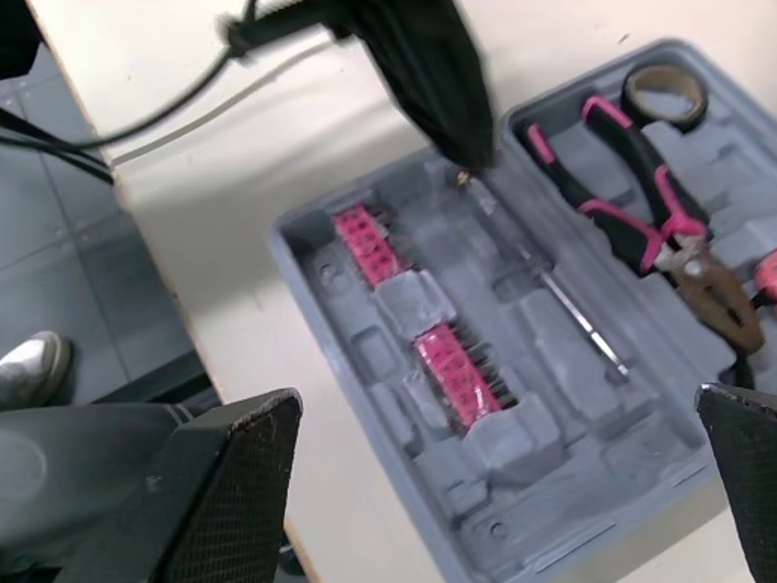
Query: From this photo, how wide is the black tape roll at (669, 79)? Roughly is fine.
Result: 5 centimetres
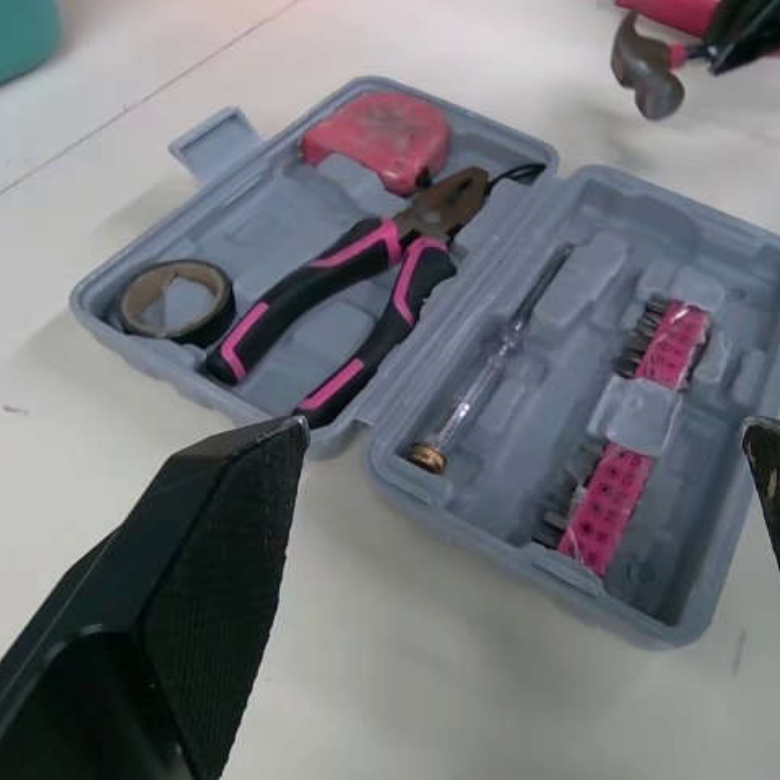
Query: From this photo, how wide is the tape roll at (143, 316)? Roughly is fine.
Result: 4 centimetres
